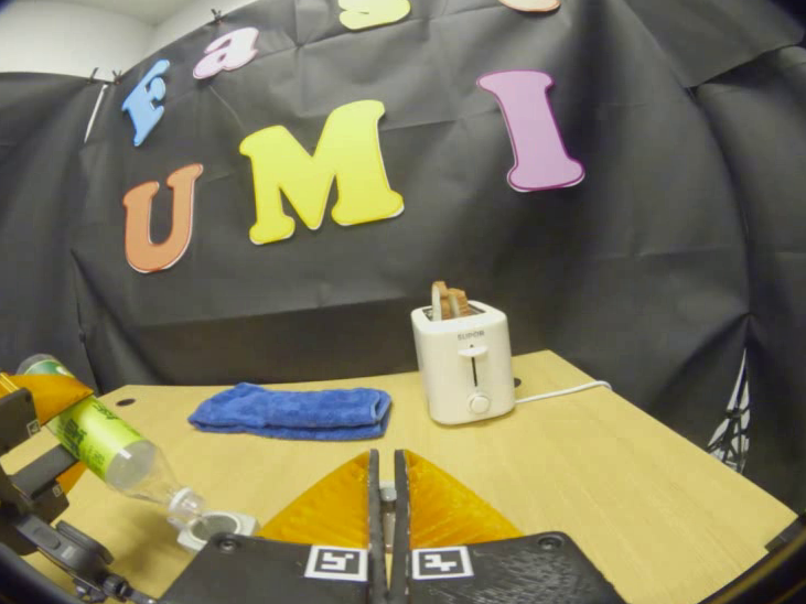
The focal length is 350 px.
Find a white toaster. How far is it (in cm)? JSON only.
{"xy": [462, 344], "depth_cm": 43.5}
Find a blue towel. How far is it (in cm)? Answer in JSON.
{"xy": [247, 410], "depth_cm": 51.7}
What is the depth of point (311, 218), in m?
0.711
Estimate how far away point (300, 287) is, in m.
0.710
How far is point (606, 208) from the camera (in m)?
0.571
